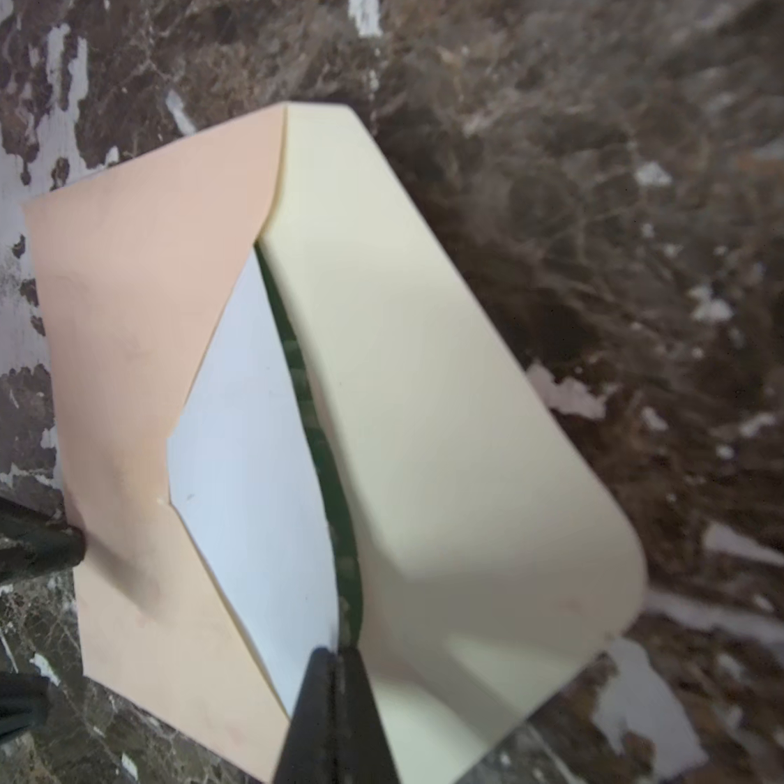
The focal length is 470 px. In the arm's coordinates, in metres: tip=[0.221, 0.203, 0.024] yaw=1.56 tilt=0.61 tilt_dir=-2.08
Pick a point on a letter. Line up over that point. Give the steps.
Letter: at (246, 455)
Going straight down, the gripper lands at: (354, 602)
Gap right in the image ≈ -0.033 m
Gap up in the image ≈ 0.025 m
Image right, in the arm's axes = (cos(yaw), sin(yaw)) = (cos(1.56), sin(1.56)) = (0.011, 1.000)
Image up, in the arm's axes = (-sin(yaw), cos(yaw)) = (-1.000, 0.011)
Move = gap right * image right + gap up * image up = -0.033 * (0.011, 1.000) + 0.025 * (-1.000, 0.011) = (-0.025, -0.033) m
Target = tip + move = (0.221, 0.203) + (-0.025, -0.033) = (0.196, 0.170) m
Distance to move = sqrt((-0.025)^2 + (-0.033)^2) = 0.041 m
Lined up before the move (within 0.02 m)? 0.041 >= 0.02, so no
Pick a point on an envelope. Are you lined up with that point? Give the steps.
Envelope: at (131, 352)
Going straight down, the gripper lands at: (354, 602)
Gap right in the image ≈ -0.078 m
Gap up in the image ≈ 0.045 m
Image right, in the arm's axes = (cos(yaw), sin(yaw)) = (cos(1.56), sin(1.56)) = (0.011, 1.000)
Image up, in the arm's axes = (-sin(yaw), cos(yaw)) = (-1.000, 0.011)
Move = gap right * image right + gap up * image up = -0.078 * (0.011, 1.000) + 0.045 * (-1.000, 0.011) = (-0.046, -0.078) m
Target = tip + move = (0.221, 0.203) + (-0.046, -0.078) = (0.175, 0.125) m
Distance to move = sqrt((-0.046)^2 + (-0.078)^2) = 0.091 m
Lined up (within 0.02 m)? 0.091 >= 0.02, so no
